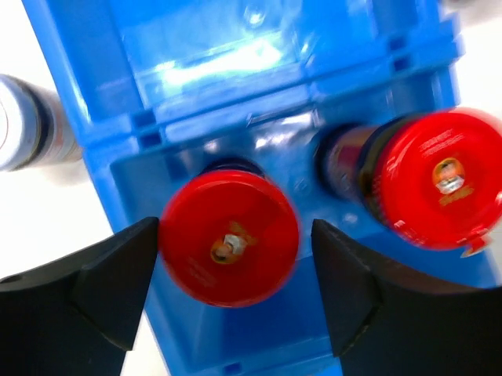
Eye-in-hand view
For the fingertips to be even with the blue bin at pixel <95, 70>, the arm must advance 8.4 centimeters.
Straight-line range from the fingertips to the red-capped jar at pixel <229, 249>: 1.6 centimeters.
For alignment with the blue bin at pixel <95, 70>, the direction of travel is left.
